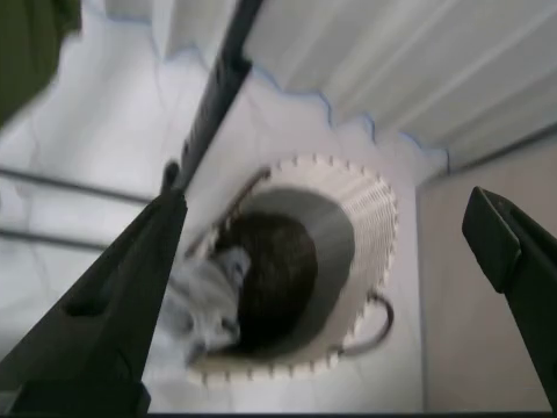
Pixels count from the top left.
ok so the surface at (544, 215) and the surface at (208, 45), which one is further away from the camera in this shot the surface at (208, 45)
ok so the surface at (199, 84) and the surface at (109, 172), which one is further away from the camera in this shot the surface at (199, 84)
ok so the surface at (192, 225) and the surface at (291, 94), which one is further away from the camera in this shot the surface at (291, 94)
depth from camera for the surface at (250, 374) ~60.0 cm
How far is the surface at (291, 94) away from the surface at (250, 374)? ~98.3 cm
Tell me how far it is between the surface at (208, 45) and the surface at (544, 215). ~108.8 cm
